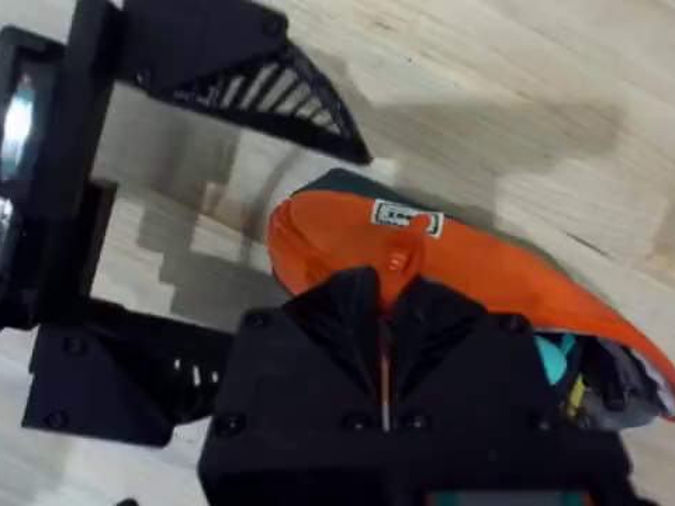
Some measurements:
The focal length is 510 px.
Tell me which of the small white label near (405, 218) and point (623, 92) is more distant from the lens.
Point (623, 92).
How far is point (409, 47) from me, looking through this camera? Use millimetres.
290 millimetres.
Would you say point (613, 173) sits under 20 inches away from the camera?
Yes.
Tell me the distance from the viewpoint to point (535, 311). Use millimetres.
205 millimetres.
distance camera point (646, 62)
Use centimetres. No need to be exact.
28 centimetres.
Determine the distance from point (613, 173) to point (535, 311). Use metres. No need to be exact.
0.14 metres.
